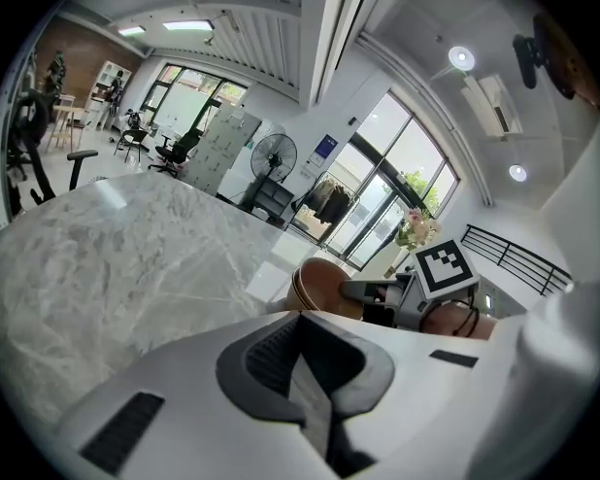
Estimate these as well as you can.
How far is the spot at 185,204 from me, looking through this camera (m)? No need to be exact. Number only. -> 0.3
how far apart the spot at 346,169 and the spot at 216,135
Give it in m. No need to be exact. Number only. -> 2.8
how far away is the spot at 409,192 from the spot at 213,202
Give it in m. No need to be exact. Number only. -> 4.4
